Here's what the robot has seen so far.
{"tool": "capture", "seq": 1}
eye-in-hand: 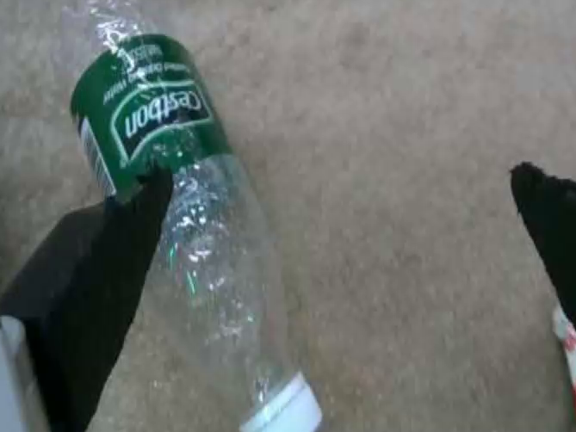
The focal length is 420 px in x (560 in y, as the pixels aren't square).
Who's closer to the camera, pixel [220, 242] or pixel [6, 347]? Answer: Pixel [6, 347] is closer to the camera.
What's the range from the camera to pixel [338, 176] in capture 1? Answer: Close to 235 mm.
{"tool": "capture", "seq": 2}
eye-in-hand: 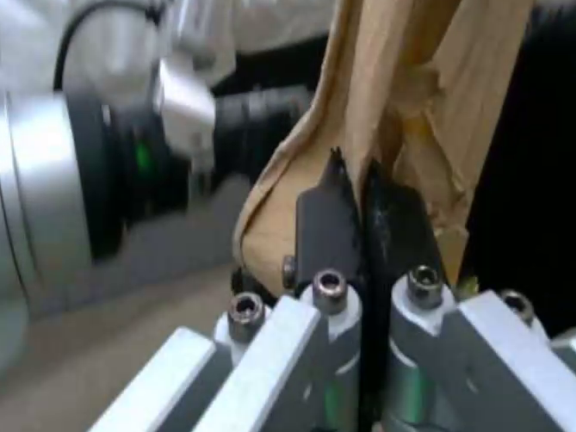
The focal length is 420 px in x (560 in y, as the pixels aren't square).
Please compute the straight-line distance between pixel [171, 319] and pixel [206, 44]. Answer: Estimated: 613 mm.
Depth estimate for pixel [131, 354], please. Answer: 740 mm from the camera.
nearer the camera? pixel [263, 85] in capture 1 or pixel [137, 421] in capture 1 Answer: Pixel [137, 421] in capture 1 sits closer.
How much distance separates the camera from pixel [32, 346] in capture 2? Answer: It's about 773 mm away.
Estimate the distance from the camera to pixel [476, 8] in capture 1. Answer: 258 mm, roughly.
